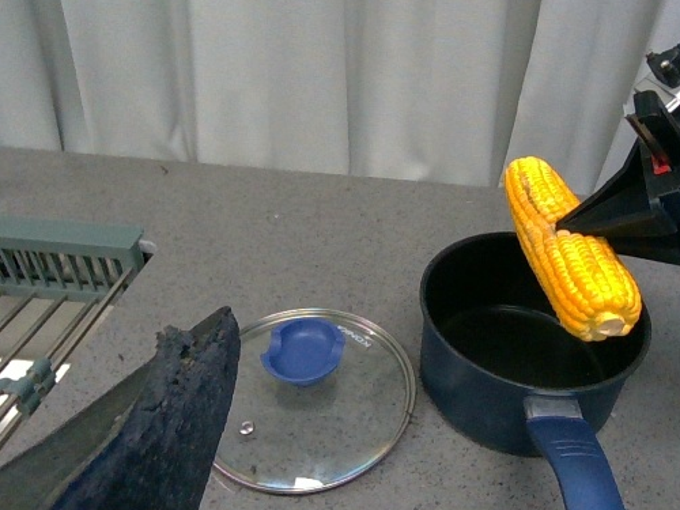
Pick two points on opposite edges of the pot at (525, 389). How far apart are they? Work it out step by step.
True span: about 13.9 cm
Edge pixels: (423, 381), (617, 394)
Apparent span = sqrt((617 - 423)^2 + (394 - 381)^2) = 194 px
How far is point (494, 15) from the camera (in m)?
0.59
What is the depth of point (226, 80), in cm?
66.1
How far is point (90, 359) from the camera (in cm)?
44.3
